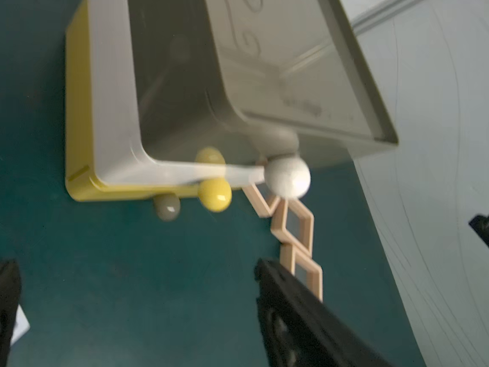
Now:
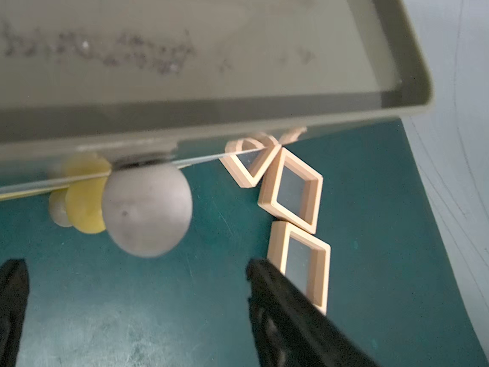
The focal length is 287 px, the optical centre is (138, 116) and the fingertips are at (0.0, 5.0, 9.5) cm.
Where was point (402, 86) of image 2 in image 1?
[384, 136]
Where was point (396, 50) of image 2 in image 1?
[377, 112]
